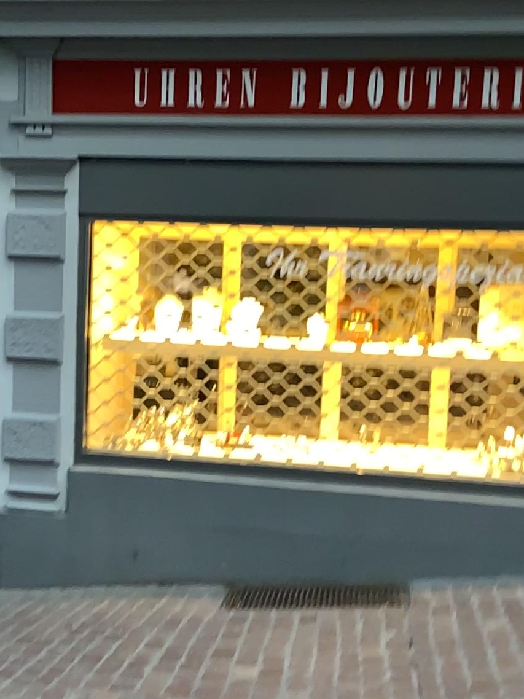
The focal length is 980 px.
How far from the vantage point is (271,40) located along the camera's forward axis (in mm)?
4679

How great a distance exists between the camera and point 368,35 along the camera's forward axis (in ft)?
15.1

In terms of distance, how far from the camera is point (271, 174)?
4.92 meters

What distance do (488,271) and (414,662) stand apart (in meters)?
1.97

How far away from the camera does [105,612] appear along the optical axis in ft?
15.4

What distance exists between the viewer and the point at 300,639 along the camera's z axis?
414 centimetres

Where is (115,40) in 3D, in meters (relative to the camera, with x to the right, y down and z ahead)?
(-0.72, -1.52, 4.80)

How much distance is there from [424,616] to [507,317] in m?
1.52

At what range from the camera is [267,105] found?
191 inches

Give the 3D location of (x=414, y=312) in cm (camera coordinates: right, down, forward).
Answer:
(76, -18, 492)

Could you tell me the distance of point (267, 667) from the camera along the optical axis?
12.8ft

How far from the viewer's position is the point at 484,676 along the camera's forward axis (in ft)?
12.3

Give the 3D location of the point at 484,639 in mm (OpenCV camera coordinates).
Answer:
(895, 1173, 4045)

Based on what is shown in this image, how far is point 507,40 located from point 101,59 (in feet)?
6.43

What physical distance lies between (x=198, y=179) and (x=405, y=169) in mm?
1029

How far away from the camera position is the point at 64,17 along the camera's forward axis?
4787mm
